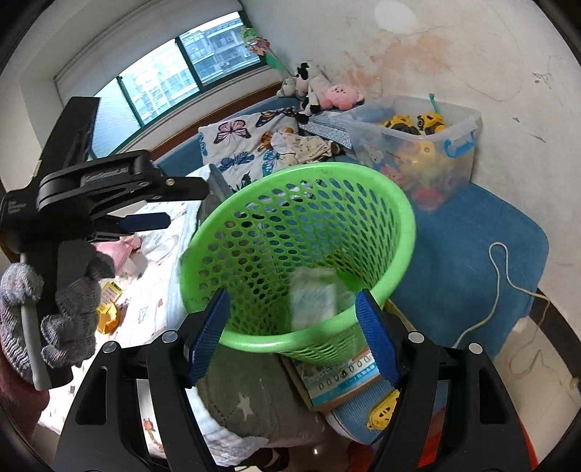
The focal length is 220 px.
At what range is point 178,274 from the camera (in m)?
0.26

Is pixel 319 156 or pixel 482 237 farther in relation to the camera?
pixel 319 156

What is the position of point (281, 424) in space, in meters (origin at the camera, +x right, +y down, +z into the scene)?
(-0.015, 0.255, 0.219)

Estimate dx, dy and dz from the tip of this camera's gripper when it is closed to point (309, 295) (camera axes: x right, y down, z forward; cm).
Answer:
(2.7, 6.1, 22.1)

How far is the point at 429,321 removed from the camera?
14.19 inches

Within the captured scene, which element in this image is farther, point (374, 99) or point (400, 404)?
point (374, 99)

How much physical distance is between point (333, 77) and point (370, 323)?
53.11 inches

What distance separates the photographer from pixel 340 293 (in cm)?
34.3

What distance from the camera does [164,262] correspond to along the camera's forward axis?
30.4 centimetres

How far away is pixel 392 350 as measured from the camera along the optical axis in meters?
0.07

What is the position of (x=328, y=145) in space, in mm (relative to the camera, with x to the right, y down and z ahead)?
(175, -428, 1012)

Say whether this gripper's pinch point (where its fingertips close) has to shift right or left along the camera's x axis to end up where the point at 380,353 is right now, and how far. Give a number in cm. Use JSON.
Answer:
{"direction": "right", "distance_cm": 3.5}

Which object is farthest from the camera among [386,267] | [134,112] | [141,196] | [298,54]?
[134,112]

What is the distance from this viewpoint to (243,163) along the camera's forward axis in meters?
1.16

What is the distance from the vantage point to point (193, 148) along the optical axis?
1221 millimetres

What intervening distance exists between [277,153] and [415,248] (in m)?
0.86

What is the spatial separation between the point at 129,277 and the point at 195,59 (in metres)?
2.19

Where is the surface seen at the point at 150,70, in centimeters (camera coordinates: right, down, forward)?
(-136.6, -157.4, 138.3)

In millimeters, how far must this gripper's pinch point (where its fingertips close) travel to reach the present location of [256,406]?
164

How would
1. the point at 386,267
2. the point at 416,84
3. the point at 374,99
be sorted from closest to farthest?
1. the point at 386,267
2. the point at 416,84
3. the point at 374,99

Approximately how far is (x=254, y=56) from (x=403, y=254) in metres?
2.35

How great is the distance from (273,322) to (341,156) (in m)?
0.87

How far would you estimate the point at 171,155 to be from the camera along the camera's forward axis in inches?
47.43

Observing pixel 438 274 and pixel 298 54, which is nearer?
pixel 438 274

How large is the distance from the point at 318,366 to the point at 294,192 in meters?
0.30

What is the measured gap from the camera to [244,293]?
345 millimetres

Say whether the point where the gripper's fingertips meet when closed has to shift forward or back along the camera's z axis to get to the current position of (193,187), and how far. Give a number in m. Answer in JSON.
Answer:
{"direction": "forward", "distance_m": 0.026}
